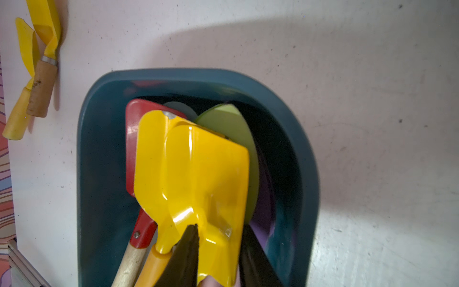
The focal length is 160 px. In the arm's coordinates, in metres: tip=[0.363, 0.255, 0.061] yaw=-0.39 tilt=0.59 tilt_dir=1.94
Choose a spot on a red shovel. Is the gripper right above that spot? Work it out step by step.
Red shovel: pixel (139, 107)
Where the gripper would land: (223, 234)
Error right in the image ≈ -0.073 m
Error up in the image ≈ 0.075 m
Image right, in the arm's axes = (cos(yaw), sin(yaw)) = (cos(-0.39), sin(-0.39)) = (0.925, -0.380)
Image up, in the arm's axes = (-sin(yaw), cos(yaw)) = (0.380, 0.925)
Move = error right * image right + error up * image up = -0.073 * (0.925, -0.380) + 0.075 * (0.380, 0.925) = (-0.039, 0.097) m
New position = tip + move = (0.363, 0.255) + (-0.039, 0.097) = (0.324, 0.352) m
Distance to move = sqrt((-0.039)^2 + 0.097^2) = 0.105 m
Lined up (within 0.02 m)? 0.105 >= 0.02, so no
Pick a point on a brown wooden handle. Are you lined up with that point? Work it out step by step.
Brown wooden handle: pixel (45, 70)
Where the gripper would land: (223, 234)
Error right in the image ≈ -0.314 m
Error up in the image ≈ 0.146 m
Image right, in the arm's axes = (cos(yaw), sin(yaw)) = (cos(-0.39), sin(-0.39)) = (0.925, -0.380)
Image up, in the arm's axes = (-sin(yaw), cos(yaw)) = (0.380, 0.925)
Move = error right * image right + error up * image up = -0.314 * (0.925, -0.380) + 0.146 * (0.380, 0.925) = (-0.235, 0.254) m
New position = tip + move = (0.363, 0.255) + (-0.235, 0.254) = (0.128, 0.509) m
Distance to move = sqrt((-0.235)^2 + 0.254^2) = 0.346 m
Lined up (within 0.02 m)? 0.346 >= 0.02, so no
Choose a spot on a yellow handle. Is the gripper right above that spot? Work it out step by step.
Yellow handle: pixel (156, 261)
Where the gripper would land: (223, 234)
Error right in the image ≈ -0.058 m
Error up in the image ≈ -0.038 m
Image right, in the arm's axes = (cos(yaw), sin(yaw)) = (cos(-0.39), sin(-0.39)) = (0.925, -0.380)
Image up, in the arm's axes = (-sin(yaw), cos(yaw)) = (0.380, 0.925)
Move = error right * image right + error up * image up = -0.058 * (0.925, -0.380) + (-0.038) * (0.380, 0.925) = (-0.068, -0.013) m
New position = tip + move = (0.363, 0.255) + (-0.068, -0.013) = (0.295, 0.242) m
Distance to move = sqrt((-0.068)^2 + (-0.013)^2) = 0.069 m
Lined up (within 0.02 m)? 0.069 >= 0.02, so no
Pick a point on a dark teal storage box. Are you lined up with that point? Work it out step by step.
Dark teal storage box: pixel (107, 208)
Where the gripper would land: (223, 234)
Error right in the image ≈ -0.127 m
Error up in the image ≈ -0.013 m (measured in the arm's xy plane; from this camera angle, the point appears above the landing spot)
Image right, in the arm's axes = (cos(yaw), sin(yaw)) = (cos(-0.39), sin(-0.39)) = (0.925, -0.380)
Image up, in the arm's axes = (-sin(yaw), cos(yaw)) = (0.380, 0.925)
Move = error right * image right + error up * image up = -0.127 * (0.925, -0.380) + (-0.013) * (0.380, 0.925) = (-0.122, 0.036) m
New position = tip + move = (0.363, 0.255) + (-0.122, 0.036) = (0.241, 0.291) m
Distance to move = sqrt((-0.122)^2 + 0.036^2) = 0.127 m
Lined up (within 0.02 m)? 0.127 >= 0.02, so no
